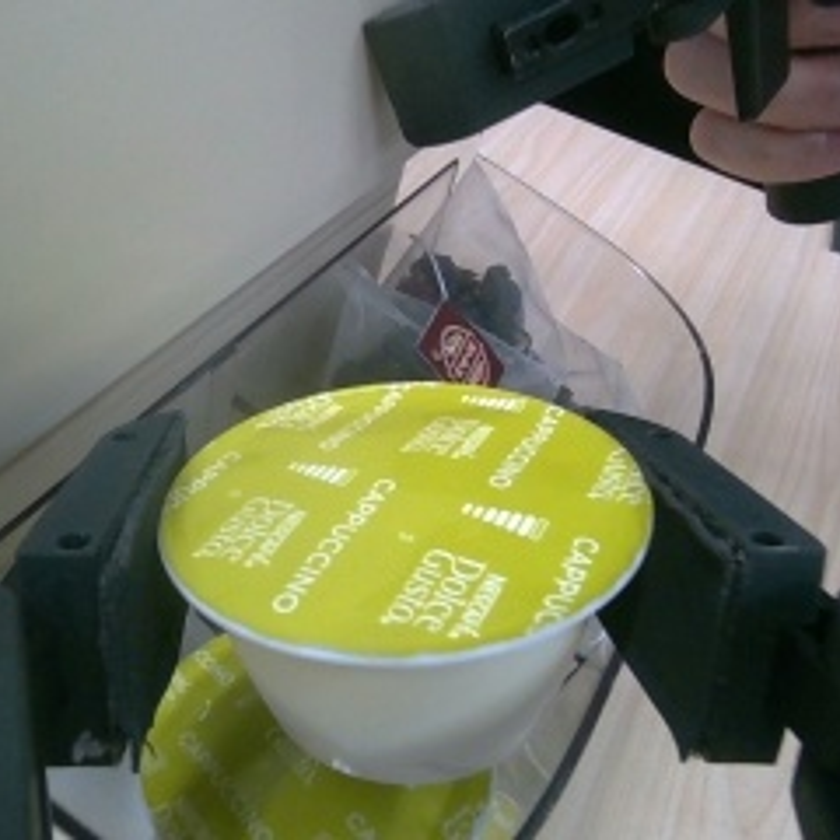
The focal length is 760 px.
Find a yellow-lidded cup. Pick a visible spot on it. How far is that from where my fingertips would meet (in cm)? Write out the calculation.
Where the fingertips would meet: pixel (376, 470), depth ≈ 11.4 cm
Yellow-lidded cup: pixel (407, 523), depth ≈ 7.6 cm
Forward = object depth − fingertip depth = 7.6 − 11.4 = -3.8 cm
Right of the fingertips ≈ 0.0 cm
Down from the fingertips ≈ 0.3 cm
Straight-line distance = √(forward² + right² + down²) = √((-3.8)² + 0.0² + 0.3²) = 3.8 cm
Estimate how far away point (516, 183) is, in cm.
18.1
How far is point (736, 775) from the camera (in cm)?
21.0
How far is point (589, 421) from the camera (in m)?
0.09
